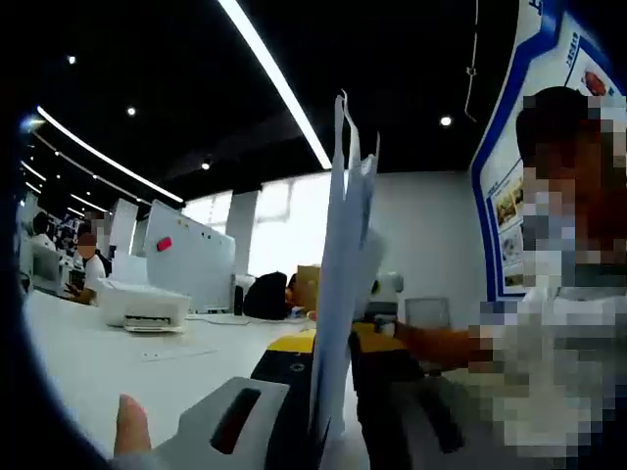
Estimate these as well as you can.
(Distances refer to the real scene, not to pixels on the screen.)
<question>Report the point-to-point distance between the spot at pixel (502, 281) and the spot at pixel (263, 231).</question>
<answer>approx. 3.44 m</answer>
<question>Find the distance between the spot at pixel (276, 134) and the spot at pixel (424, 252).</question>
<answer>approx. 2.51 m</answer>
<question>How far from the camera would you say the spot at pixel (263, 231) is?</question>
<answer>approx. 3.28 m</answer>
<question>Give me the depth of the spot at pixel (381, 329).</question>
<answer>approx. 0.25 m</answer>
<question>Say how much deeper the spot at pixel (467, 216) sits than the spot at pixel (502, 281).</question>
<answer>approx. 0.81 m</answer>
